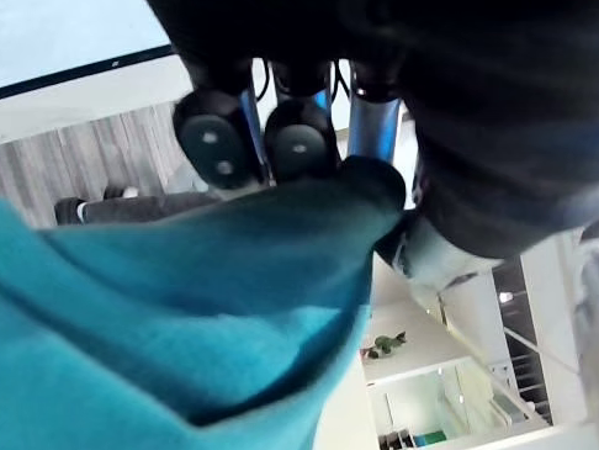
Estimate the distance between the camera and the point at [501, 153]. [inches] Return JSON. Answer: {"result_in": 2.3}
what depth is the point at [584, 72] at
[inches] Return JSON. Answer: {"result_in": 1.4}
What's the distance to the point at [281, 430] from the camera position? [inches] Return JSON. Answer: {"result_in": 3.2}
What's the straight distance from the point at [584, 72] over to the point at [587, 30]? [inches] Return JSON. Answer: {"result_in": 0.2}
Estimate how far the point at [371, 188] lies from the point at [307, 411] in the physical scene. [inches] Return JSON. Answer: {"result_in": 2.3}
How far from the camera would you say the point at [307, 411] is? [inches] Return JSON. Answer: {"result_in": 3.4}
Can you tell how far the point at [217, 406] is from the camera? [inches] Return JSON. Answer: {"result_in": 2.8}
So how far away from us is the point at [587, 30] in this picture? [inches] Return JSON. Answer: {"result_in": 1.3}
